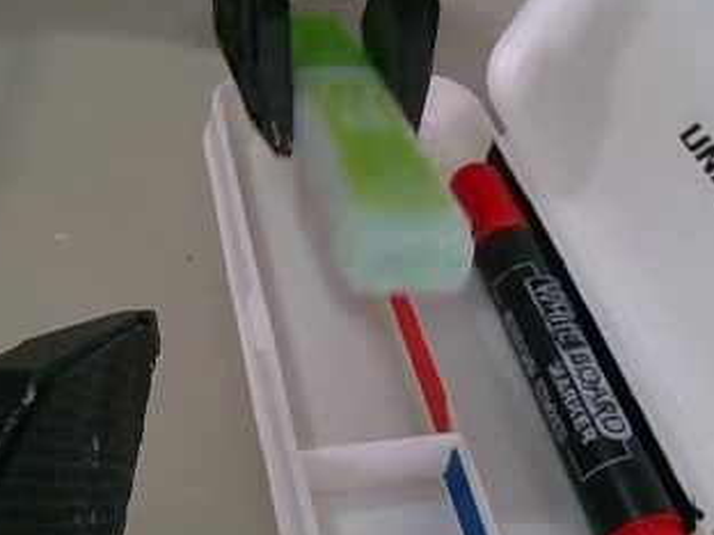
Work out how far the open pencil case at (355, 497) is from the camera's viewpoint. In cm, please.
20.1
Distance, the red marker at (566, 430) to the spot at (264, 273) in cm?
9.0
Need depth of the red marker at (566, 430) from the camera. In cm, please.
21.2
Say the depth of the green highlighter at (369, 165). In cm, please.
19.0
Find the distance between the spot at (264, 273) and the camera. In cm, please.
24.5
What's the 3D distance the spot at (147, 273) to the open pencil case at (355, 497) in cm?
8.4
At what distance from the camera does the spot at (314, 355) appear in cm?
22.7
